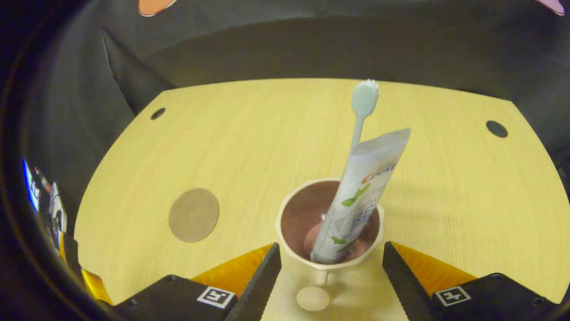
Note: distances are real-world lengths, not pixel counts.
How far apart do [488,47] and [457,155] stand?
0.924 ft

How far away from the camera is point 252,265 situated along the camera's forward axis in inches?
4.43

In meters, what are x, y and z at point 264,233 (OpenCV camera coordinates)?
(-0.029, 0.100, 0.240)

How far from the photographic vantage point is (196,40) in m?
0.395

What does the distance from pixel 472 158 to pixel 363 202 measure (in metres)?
0.271

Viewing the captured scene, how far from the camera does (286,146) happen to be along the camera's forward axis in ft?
1.068

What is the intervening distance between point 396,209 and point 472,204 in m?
0.112

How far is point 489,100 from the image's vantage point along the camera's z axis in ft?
0.923

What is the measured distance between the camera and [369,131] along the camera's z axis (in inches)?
12.21

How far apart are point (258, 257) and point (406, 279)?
0.093m

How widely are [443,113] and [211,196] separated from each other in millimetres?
435

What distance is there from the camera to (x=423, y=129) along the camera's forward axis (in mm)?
283

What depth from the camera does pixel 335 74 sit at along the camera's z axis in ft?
1.363

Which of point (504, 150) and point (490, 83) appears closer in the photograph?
point (504, 150)

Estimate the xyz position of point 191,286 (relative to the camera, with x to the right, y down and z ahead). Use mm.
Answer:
(-51, 68, 76)

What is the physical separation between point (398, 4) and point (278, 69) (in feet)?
1.003

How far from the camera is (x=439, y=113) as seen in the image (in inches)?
11.68

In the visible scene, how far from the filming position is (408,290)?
0.245 ft

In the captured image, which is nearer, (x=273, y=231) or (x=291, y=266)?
(x=291, y=266)

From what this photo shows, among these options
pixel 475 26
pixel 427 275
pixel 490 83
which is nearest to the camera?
pixel 427 275

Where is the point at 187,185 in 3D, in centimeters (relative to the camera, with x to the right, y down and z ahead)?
(-16.8, 4.7, 32.3)

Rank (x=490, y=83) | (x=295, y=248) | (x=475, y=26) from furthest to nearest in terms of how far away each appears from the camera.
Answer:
(x=490, y=83)
(x=475, y=26)
(x=295, y=248)

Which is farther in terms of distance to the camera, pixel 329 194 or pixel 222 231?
pixel 222 231
